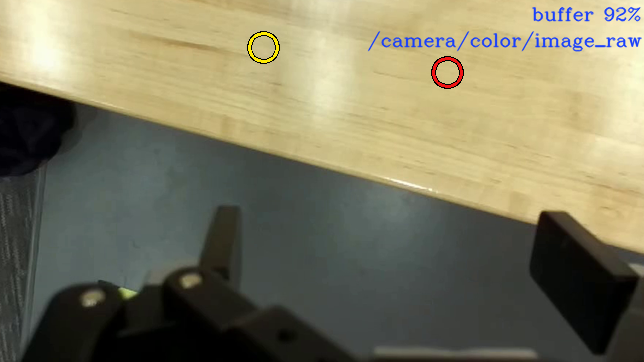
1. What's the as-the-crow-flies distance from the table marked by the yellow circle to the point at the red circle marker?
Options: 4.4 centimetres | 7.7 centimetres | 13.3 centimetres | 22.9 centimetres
13.3 centimetres
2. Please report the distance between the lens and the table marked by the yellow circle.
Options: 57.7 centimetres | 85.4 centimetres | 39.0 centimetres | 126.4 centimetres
39.0 centimetres
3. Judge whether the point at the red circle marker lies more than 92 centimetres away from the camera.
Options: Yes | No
No
